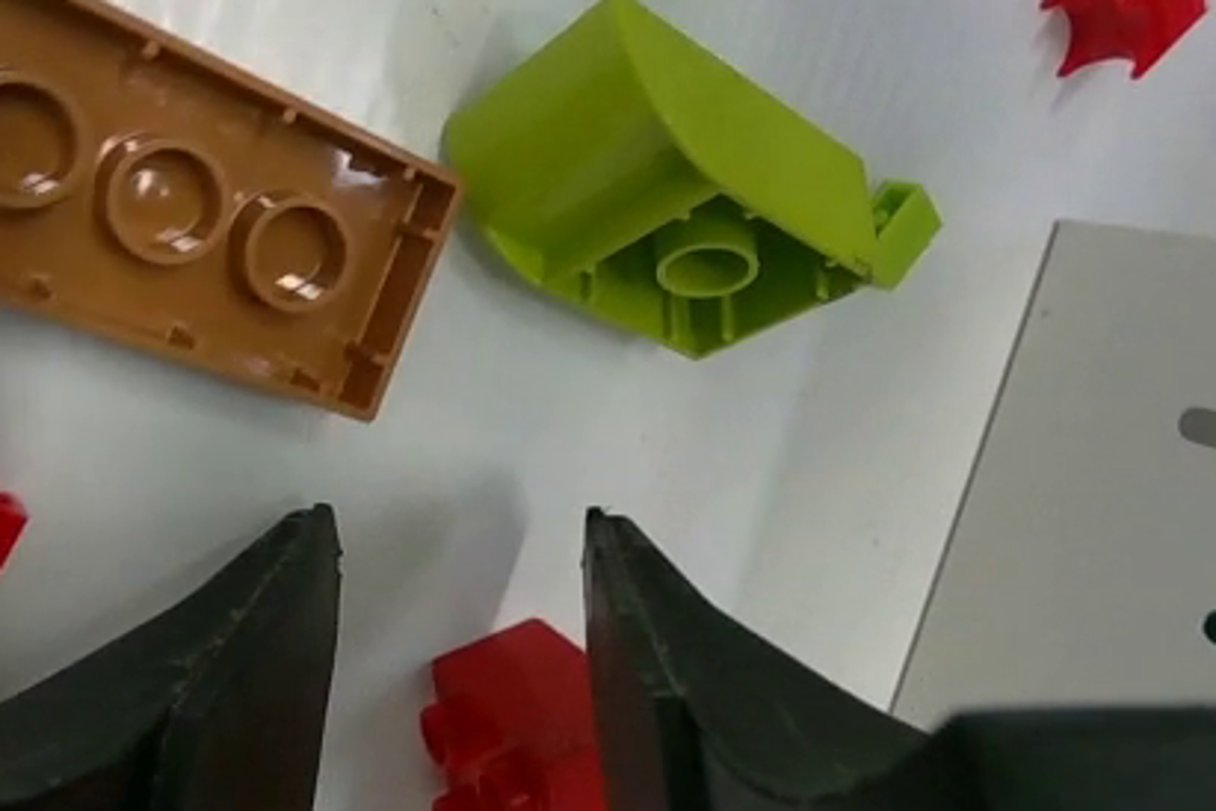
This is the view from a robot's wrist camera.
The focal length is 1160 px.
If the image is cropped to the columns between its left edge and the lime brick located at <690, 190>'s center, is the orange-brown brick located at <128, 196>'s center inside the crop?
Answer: yes
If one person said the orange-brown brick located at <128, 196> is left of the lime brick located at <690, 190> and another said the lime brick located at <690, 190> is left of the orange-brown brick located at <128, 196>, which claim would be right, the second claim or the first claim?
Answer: the first claim
